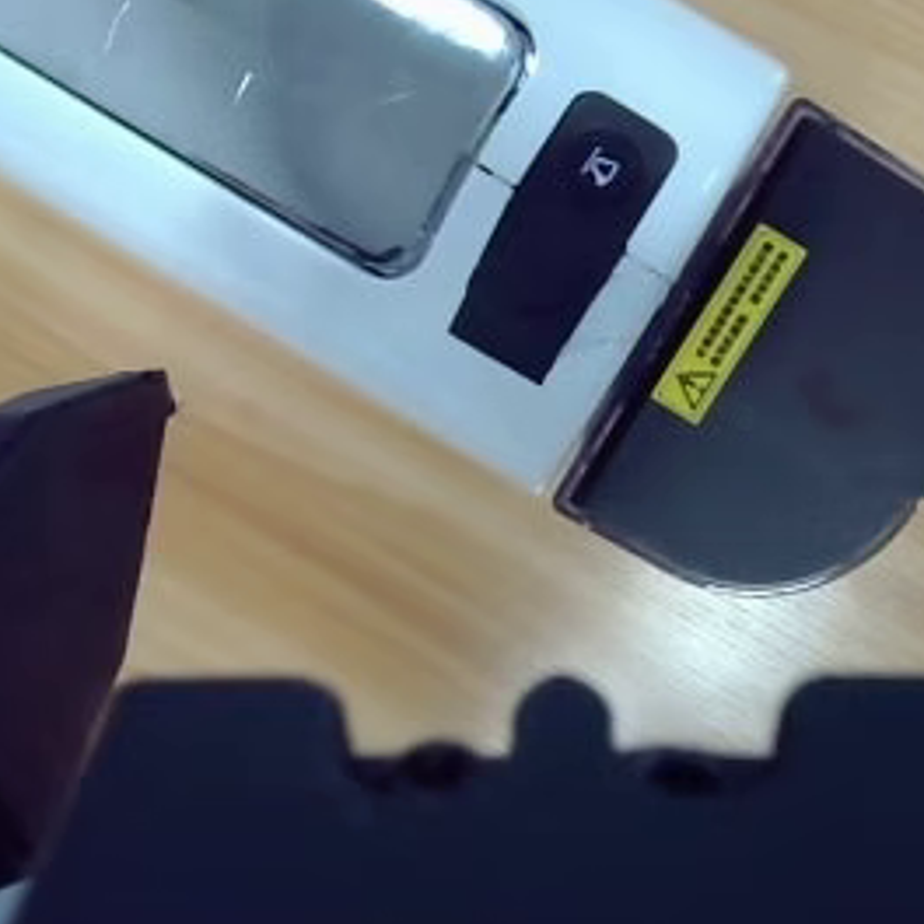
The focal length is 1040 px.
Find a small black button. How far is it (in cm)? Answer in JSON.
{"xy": [603, 166], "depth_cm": 17.4}
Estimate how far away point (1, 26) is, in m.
0.18
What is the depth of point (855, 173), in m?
0.22
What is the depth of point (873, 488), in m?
0.23
